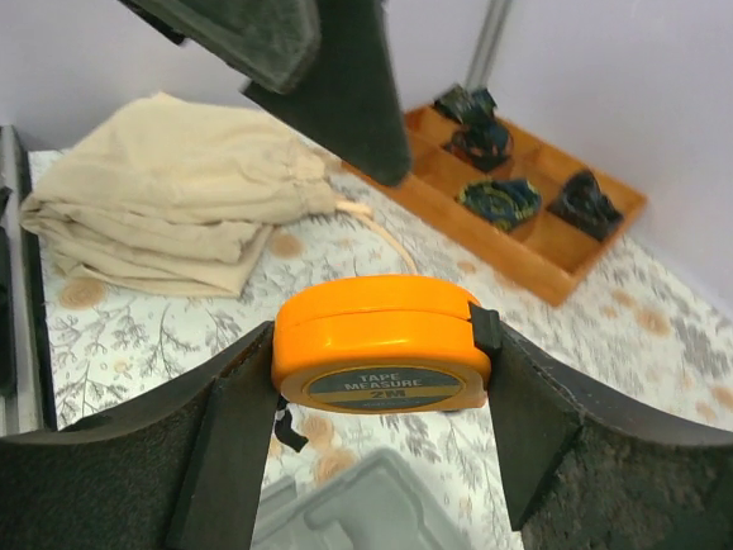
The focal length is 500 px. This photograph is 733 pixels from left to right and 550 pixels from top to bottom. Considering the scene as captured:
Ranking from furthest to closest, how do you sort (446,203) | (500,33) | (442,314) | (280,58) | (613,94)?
(500,33) → (613,94) → (446,203) → (442,314) → (280,58)

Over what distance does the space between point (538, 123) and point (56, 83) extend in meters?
0.696

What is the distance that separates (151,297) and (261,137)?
245 mm

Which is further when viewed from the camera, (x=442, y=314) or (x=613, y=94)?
(x=613, y=94)

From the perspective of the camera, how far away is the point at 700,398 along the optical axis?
49.4 centimetres

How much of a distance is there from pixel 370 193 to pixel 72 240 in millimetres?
342

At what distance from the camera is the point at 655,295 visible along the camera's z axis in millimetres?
599

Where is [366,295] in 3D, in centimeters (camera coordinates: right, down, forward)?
(0.0, 0.5, 11.4)

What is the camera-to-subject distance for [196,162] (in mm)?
573

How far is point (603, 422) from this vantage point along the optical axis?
72mm

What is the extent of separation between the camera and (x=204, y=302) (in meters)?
0.482

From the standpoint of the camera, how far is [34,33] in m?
0.575

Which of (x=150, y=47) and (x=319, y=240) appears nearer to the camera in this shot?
(x=319, y=240)

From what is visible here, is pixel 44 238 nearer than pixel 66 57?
Yes

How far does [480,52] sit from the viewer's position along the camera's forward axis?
85.7cm

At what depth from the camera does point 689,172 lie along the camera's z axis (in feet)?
2.005

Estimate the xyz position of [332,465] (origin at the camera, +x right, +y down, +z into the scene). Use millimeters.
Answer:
(-26, 149, 388)

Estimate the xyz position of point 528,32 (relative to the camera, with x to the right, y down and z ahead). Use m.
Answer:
(0.261, -0.391, 0.782)

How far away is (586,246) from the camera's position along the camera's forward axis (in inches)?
22.76

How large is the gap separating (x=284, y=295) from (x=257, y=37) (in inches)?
16.60

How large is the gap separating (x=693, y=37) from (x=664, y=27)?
0.042m

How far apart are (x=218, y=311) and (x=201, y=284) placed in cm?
3.3

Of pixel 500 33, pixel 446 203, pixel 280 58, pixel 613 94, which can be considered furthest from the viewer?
pixel 500 33
